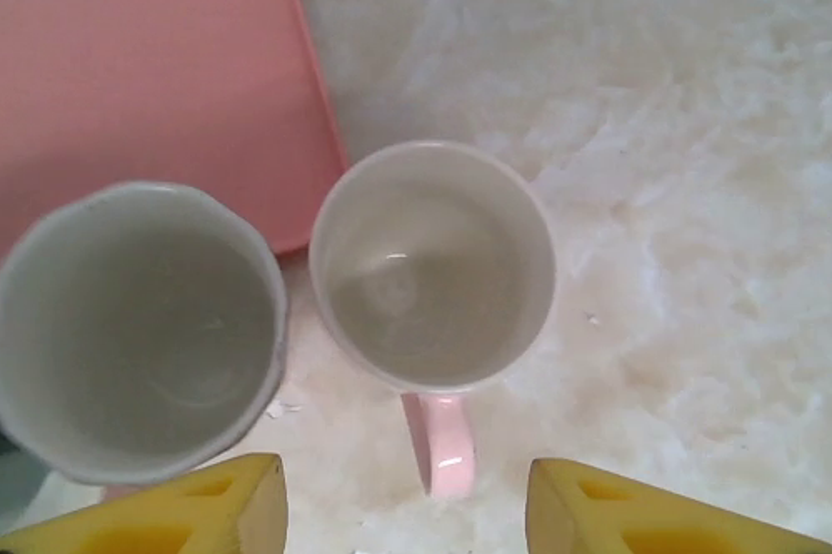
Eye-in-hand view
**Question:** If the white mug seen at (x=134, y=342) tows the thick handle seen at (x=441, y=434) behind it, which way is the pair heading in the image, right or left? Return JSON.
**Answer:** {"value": "left"}

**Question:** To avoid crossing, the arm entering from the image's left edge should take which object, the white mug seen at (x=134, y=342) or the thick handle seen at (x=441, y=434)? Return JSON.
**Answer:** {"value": "the white mug"}

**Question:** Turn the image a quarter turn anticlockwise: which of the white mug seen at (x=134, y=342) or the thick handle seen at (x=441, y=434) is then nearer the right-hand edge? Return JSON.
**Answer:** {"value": "the thick handle"}

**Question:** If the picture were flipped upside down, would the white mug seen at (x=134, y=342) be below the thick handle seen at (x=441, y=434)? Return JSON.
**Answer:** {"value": "yes"}

